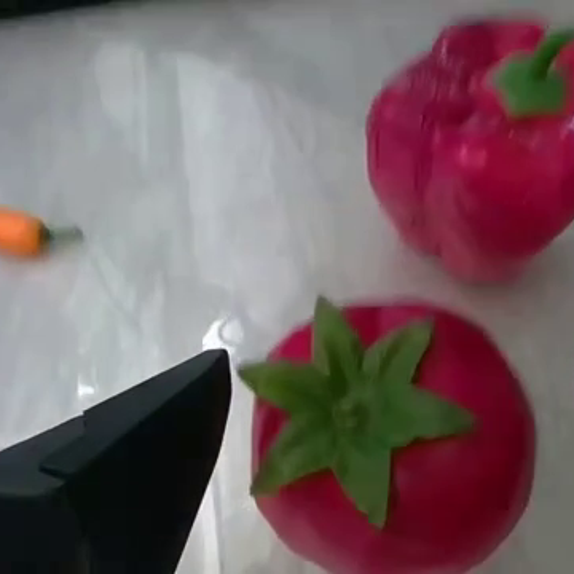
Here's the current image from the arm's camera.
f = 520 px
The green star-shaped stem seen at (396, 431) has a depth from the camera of 9.6 centimetres.
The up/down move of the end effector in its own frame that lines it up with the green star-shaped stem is 0.2 centimetres down.
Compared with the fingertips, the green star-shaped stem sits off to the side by 0.3 centimetres left.
